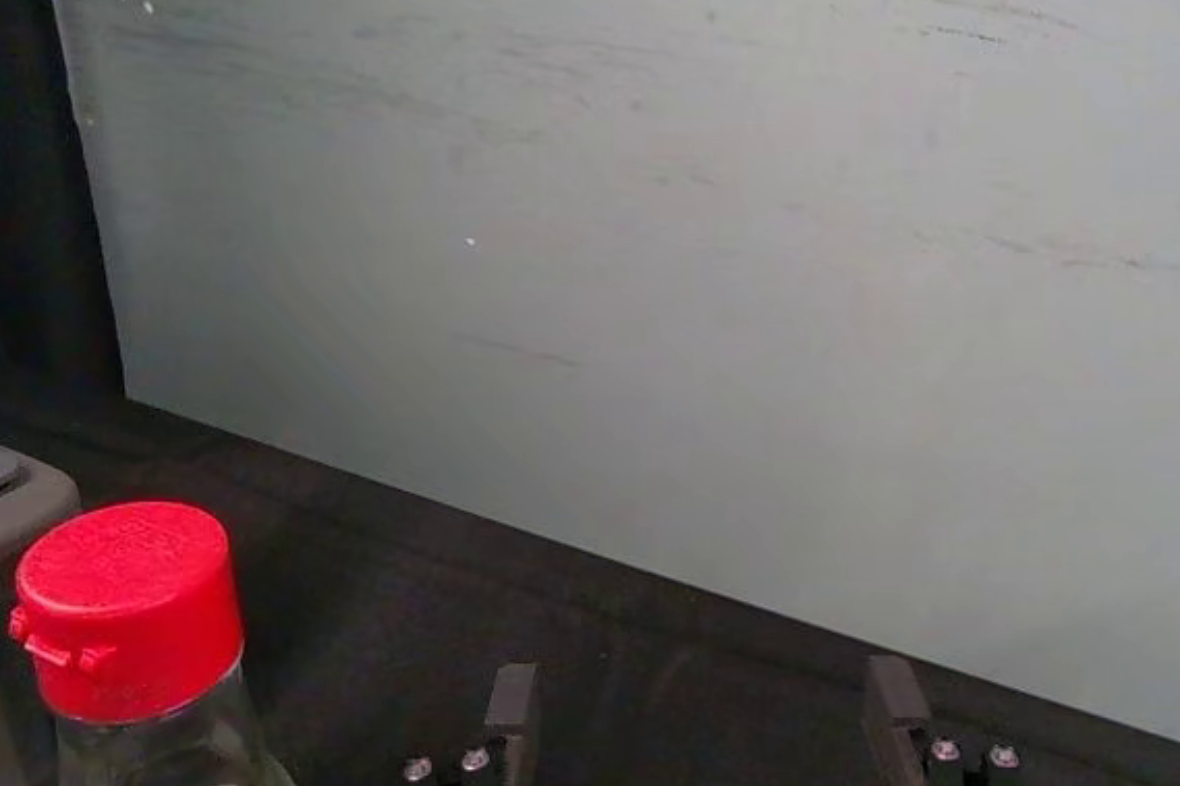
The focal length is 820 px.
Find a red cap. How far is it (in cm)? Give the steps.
Pixel: (129, 623)
Edge pixels: (106, 509), (140, 718)
Size in the image = √((140 − 106)² + (718 − 509)²) = 212 px
Real size ≈ 3.4 cm
Depth = focal length × real size ÷ size in the image = 820 × 3.4 ÷ 212 = 13.2 cm
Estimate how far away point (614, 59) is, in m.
0.60
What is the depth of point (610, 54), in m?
0.60
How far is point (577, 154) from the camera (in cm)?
63.4
